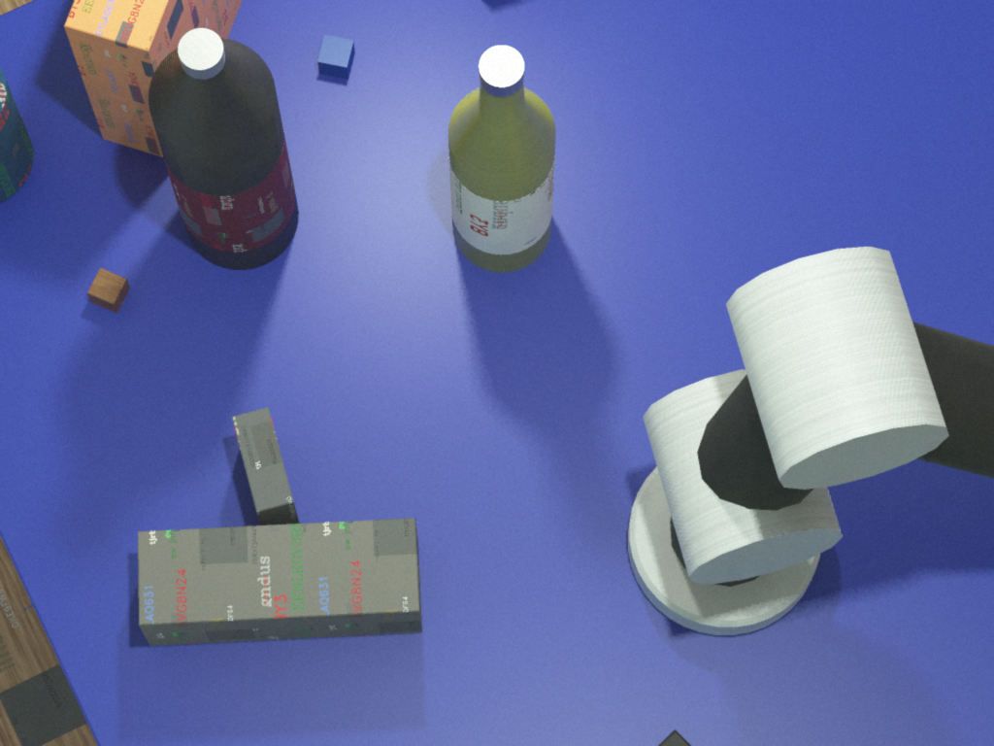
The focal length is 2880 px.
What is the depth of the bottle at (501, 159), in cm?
203.0
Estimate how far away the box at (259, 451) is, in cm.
209.2
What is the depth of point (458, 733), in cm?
208.4
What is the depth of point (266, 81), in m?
1.977
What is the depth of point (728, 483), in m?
1.876
